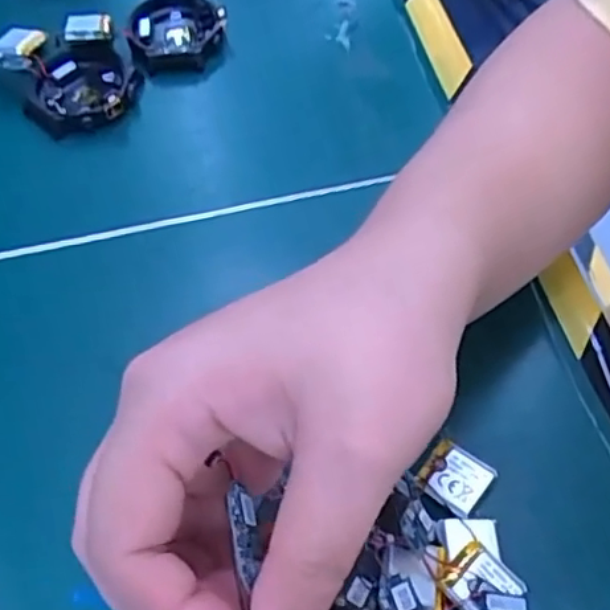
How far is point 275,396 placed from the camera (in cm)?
16.7

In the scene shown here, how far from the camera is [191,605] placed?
16.2cm

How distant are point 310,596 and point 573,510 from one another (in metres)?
0.132

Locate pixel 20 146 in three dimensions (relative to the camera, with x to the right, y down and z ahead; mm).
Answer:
(-144, -78, 381)

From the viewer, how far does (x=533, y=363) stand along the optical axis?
0.274 meters

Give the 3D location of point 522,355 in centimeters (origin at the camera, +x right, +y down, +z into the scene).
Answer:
(8.1, 2.0, 27.3)

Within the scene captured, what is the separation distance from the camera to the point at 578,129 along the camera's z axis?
0.255 metres

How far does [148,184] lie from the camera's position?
374mm

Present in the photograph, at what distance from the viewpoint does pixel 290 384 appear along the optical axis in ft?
0.545

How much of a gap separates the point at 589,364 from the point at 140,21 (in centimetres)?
27.7

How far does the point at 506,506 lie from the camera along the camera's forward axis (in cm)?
25.1

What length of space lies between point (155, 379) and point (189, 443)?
1.7 centimetres

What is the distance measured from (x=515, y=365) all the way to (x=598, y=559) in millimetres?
73

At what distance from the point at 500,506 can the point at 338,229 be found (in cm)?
15.2

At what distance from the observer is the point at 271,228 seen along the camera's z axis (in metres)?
0.340

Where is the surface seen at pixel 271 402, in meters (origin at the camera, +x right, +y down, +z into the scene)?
(-0.008, 0.023, 0.167)

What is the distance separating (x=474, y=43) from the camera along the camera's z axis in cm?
62.9
